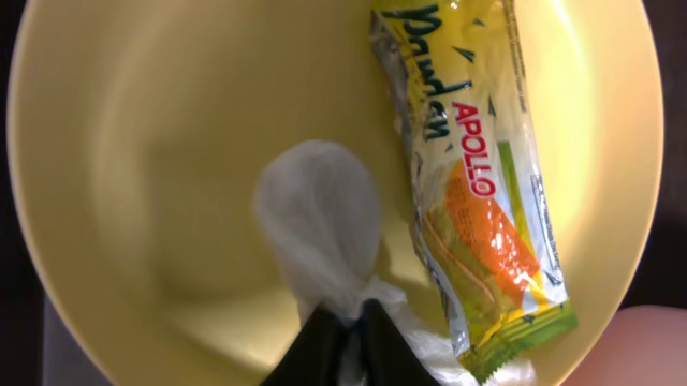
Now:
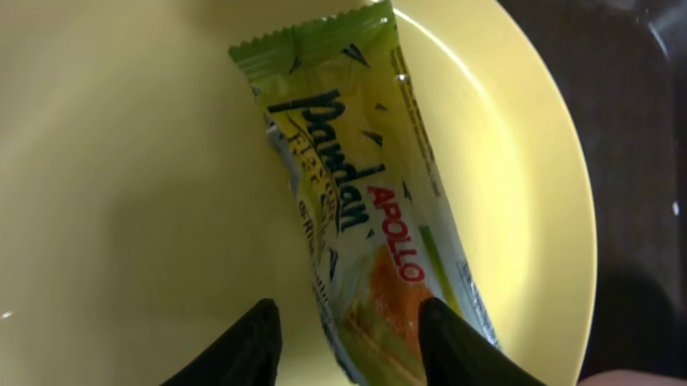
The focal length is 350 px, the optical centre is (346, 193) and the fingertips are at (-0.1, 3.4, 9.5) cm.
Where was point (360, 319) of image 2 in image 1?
[434, 222]
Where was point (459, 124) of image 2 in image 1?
[548, 45]
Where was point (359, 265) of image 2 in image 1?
[437, 174]
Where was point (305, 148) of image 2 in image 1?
[408, 54]
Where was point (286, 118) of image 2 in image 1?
[392, 26]
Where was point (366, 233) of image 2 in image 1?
[445, 146]
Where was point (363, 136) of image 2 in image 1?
[455, 52]
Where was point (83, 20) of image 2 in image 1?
out of view
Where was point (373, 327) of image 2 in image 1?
[444, 232]
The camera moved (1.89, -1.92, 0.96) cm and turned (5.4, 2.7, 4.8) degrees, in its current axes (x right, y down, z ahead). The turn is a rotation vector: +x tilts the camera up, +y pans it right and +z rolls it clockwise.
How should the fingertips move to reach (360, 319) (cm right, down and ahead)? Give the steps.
In image 1: (434, 222)
Lens distortion: small
Corrected for the turn = (434, 222) rotated by (-5.4, -2.7, -4.8) degrees = (421, 248)
Shift in y = 248 - 319 = -71 px
Pixels from centre = 248 - 193 = 55 px
Depth = (focal length * move down - pixels from centre * move ahead) / shift = (350 * (-1.92) - 55 * 0.96) / (-71) = (-672 - 52.8) / (-71) = -724.8 / (-71) = 10.2 cm
Right of the camera = (x - centre x) * depth / focal length = (360 - 346) * 10.2 / 350 = 0.4 cm
Down from the camera = (y - centre y) * depth / focal length = (319 - 193) * 10.2 / 350 = 3.7 cm
Offset = (right, down, depth) - fingertips = (0.4, 3.7, 10.2) - (-0.1, 3.4, 9.5) = (0.5, 0.3, 0.7) cm
Would the fingertips close on that exact spot? yes
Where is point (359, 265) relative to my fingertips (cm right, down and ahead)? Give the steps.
In image 1: (437, 174)
Lens distortion: small
Corrected for the turn = (437, 174) rotated by (-5.4, -2.7, -4.8) degrees = (419, 200)
Shift in y = 200 - 265 = -65 px
Pixels from centre = 200 - 193 = 7 px
Depth = (focal length * move down - pixels from centre * move ahead) / shift = (350 * (-1.92) - 7 * 0.96) / (-65) = (-672 - 6.72) / (-65) = -678.72 / (-65) = 10.4 cm
Right of the camera = (x - centre x) * depth / focal length = (359 - 346) * 10.4 / 350 = 0.4 cm
Down from the camera = (y - centre y) * depth / focal length = (265 - 193) * 10.4 / 350 = 2.1 cm
Offset = (right, down, depth) - fingertips = (0.4, 2.1, 10.4) - (-0.1, 3.4, 9.5) = (0.5, -1.3, 0.9) cm
Would the fingertips close on that exact spot? maybe
